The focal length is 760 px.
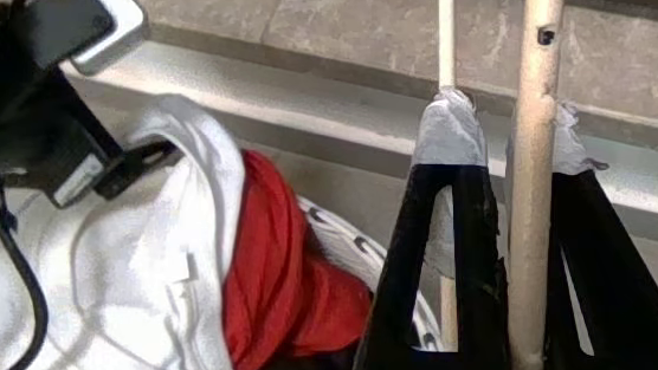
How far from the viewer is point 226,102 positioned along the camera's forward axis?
2.940 feet

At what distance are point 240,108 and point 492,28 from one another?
0.37 metres

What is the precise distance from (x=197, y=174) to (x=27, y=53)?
5.24 inches

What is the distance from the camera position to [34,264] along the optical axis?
1.526 feet

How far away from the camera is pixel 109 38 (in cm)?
37.3

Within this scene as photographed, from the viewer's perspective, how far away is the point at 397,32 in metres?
0.63

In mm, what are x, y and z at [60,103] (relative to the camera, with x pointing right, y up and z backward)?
(-134, 42, -409)

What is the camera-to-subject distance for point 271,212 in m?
0.50

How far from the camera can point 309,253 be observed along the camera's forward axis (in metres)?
0.53

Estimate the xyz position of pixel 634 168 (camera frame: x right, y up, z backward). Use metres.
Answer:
(0.281, 0.015, -0.677)

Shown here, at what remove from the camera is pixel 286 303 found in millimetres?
499

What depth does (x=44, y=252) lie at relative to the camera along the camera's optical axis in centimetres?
46.4

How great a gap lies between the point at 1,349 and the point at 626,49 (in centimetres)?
46.3

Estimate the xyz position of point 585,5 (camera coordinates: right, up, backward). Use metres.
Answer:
(0.203, 0.143, -0.583)

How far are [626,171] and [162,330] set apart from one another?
45.1 centimetres

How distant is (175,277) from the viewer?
0.45 m
